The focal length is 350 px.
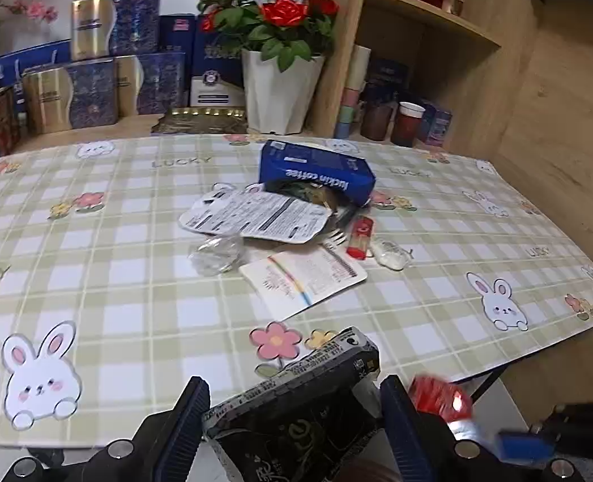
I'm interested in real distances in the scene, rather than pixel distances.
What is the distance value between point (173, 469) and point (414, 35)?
1.228m

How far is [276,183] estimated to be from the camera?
17.92 inches

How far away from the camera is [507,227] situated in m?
0.554

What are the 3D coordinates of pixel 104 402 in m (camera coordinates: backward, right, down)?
(-0.200, -0.137, 0.109)

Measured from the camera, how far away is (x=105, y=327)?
0.252 metres

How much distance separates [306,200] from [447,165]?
48.0 centimetres

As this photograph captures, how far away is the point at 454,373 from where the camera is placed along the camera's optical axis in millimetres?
273

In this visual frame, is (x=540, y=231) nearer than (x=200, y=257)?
No

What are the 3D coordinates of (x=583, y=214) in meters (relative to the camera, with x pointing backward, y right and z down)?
(-0.631, 0.690, -0.094)

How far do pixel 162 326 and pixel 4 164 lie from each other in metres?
0.526

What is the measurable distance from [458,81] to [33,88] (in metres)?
1.115

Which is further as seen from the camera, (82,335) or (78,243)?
(78,243)

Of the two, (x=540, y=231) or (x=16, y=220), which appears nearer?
(x=16, y=220)

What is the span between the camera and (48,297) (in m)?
0.262

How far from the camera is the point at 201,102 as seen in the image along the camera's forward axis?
34.28 inches

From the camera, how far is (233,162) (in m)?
0.535

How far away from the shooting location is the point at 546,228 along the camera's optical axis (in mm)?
615

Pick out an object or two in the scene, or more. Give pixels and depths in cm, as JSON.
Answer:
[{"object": "checked table", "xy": [125, 283], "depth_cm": 29.6}]
